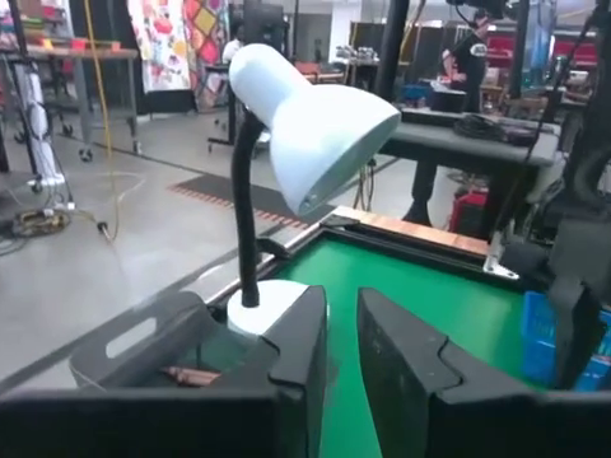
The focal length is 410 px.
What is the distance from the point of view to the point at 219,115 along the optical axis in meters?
5.863

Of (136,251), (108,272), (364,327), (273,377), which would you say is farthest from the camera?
(136,251)

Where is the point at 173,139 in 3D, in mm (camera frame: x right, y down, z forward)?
(-1532, -1043, 4800)

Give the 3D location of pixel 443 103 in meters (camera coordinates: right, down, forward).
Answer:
(0.436, -0.395, 1.301)

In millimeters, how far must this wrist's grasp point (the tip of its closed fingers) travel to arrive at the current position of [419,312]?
488

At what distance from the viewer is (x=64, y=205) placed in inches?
113.37

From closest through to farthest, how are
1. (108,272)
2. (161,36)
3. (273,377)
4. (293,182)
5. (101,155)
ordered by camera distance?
(273,377) → (293,182) → (108,272) → (101,155) → (161,36)

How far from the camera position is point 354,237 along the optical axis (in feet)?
2.433

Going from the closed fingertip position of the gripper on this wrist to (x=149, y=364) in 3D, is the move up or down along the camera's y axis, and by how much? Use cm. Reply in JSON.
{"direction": "down", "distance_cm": 11.8}

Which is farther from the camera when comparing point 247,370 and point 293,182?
point 293,182

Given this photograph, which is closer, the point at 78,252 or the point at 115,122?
the point at 78,252

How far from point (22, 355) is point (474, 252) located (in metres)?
1.712

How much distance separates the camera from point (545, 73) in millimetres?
960

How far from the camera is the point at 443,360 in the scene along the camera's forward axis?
0.066 metres

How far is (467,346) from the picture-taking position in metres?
0.502

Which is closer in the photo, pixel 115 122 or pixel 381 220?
pixel 381 220

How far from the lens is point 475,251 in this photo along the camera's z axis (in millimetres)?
729

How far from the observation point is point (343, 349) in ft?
1.595

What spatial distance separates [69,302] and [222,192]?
1.646 meters

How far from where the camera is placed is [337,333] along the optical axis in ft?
1.675

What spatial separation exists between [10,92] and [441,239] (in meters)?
3.475

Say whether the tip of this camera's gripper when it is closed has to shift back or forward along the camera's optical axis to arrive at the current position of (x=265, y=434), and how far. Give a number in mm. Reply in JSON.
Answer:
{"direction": "back", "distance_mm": 74}

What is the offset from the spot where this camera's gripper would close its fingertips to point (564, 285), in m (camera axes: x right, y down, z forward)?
(0.178, 0.021, 0.187)

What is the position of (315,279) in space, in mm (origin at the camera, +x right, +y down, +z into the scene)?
(15, 76, 626)

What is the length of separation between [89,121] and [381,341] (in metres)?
4.365

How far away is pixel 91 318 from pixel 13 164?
2.231 m

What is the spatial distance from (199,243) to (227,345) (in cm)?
220.2
